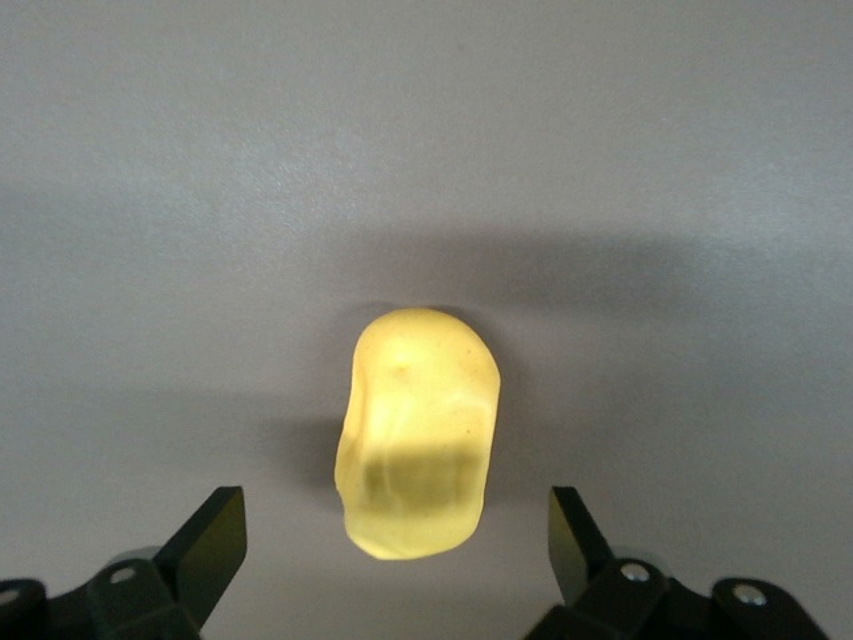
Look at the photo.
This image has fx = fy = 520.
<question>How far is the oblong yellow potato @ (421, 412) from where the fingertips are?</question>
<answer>Measured from the fingertips, the oblong yellow potato @ (421, 412) is 3.5 cm away.</answer>
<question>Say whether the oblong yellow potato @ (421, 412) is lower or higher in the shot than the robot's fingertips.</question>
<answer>The oblong yellow potato @ (421, 412) is higher in the shot.</answer>
